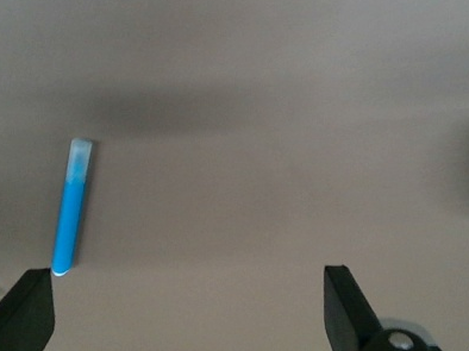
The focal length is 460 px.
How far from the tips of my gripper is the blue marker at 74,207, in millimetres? 236 mm.
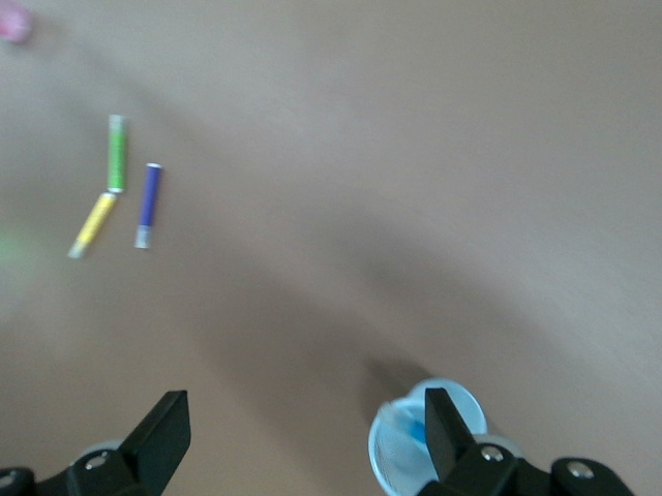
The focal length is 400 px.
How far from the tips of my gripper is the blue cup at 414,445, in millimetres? 282 mm.
